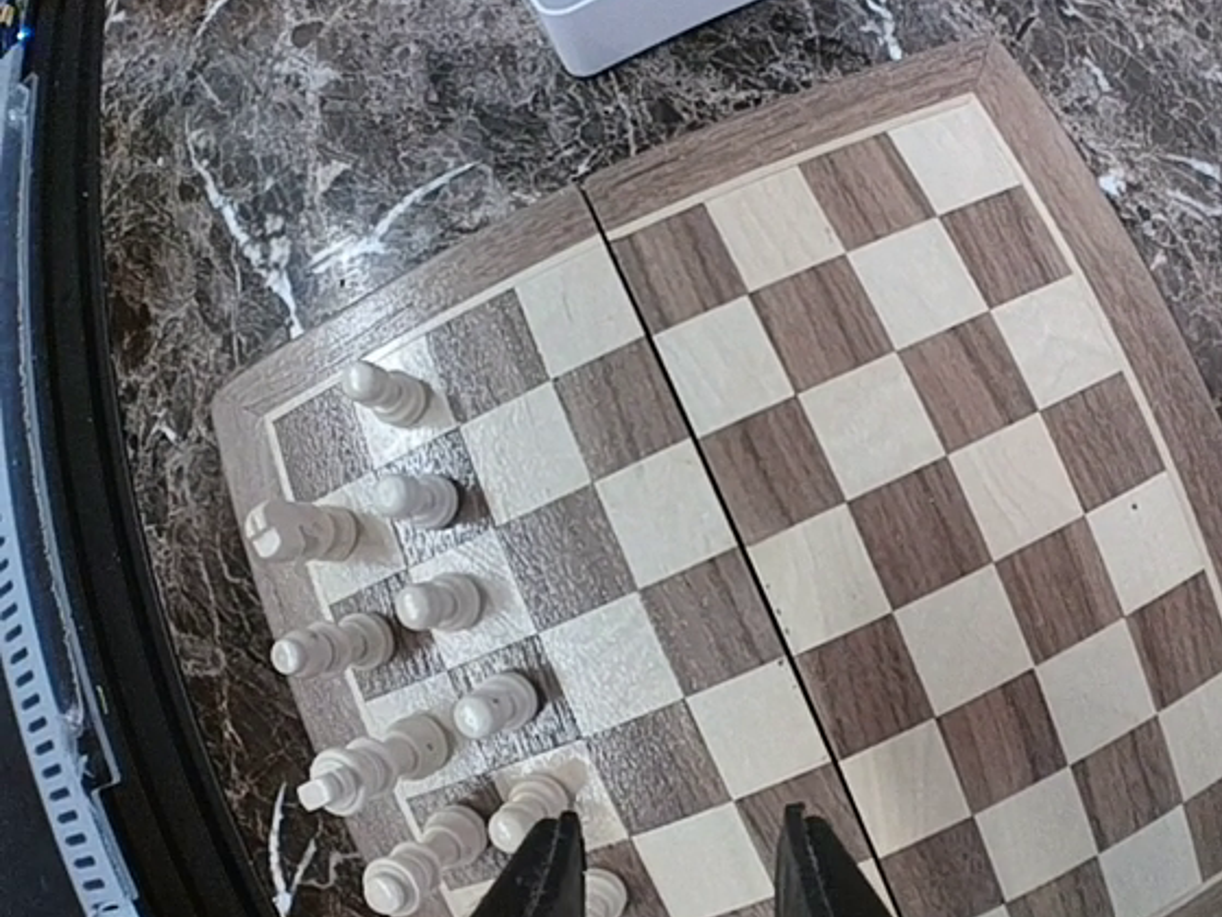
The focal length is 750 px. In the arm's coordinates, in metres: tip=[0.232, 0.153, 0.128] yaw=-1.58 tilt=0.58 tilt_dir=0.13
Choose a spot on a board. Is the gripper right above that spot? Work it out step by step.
Board: at (860, 522)
Where the gripper would land: (717, 718)
Gap right in the image ≈ 0.038 m
Gap up in the image ≈ 0.049 m
Image right, in the arm's axes = (cos(yaw), sin(yaw)) = (cos(-1.58), sin(-1.58)) = (-0.009, -1.000)
Image up, in the arm's axes = (-sin(yaw), cos(yaw)) = (1.000, -0.009)
Move = gap right × image right + gap up × image up = 0.038 × (-0.009, -1.000) + 0.049 × (1.000, -0.009) = (0.049, -0.038) m
Target = tip + move = (0.232, 0.153) + (0.049, -0.038) = (0.281, 0.115) m
Length of the move = √(0.049² + (-0.038)²) = 0.062 m
Lined up (within 0.02 m)? 0.062 ≥ 0.02, so no
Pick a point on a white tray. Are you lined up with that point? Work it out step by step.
White tray: at (607, 1)
Where the gripper would land: (717, 718)
Gap right in the image ≈ -0.030 m
Gap up in the image ≈ 0.216 m
Image right, in the arm's axes = (cos(yaw), sin(yaw)) = (cos(-1.58), sin(-1.58)) = (-0.009, -1.000)
Image up, in the arm's axes = (-sin(yaw), cos(yaw)) = (1.000, -0.009)
Move = gap right × image right + gap up × image up = -0.030 × (-0.009, -1.000) + 0.216 × (1.000, -0.009) = (0.216, 0.028) m
Target = tip + move = (0.232, 0.153) + (0.216, 0.028) = (0.448, 0.181) m
Length of the move = √(0.216² + 0.028²) = 0.218 m
Lined up (within 0.02 m)? 0.218 ≥ 0.02, so no
